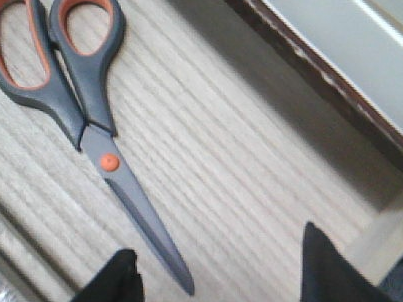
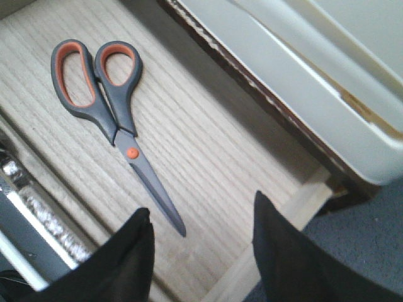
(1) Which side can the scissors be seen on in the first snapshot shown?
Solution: left
